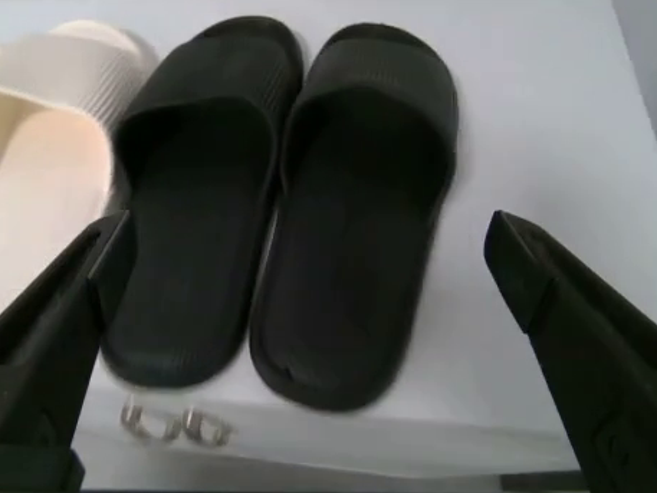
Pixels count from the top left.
How far is the spot at pixel [513, 233] from me, looking through this camera in meters?
~0.116 m.
How far is the black slippers near [357, 236] from me, looking through this camera in meters?
~0.267 m.
How far is the spot at pixel [390, 289] from me, looking through this camera in meters?
~0.259 m.
How far is the spot at pixel [194, 151] from me, looking through this camera in meters?
~0.288 m.
How far is the spot at pixel [444, 209] from me, looking through this camera in meters?
~0.321 m.
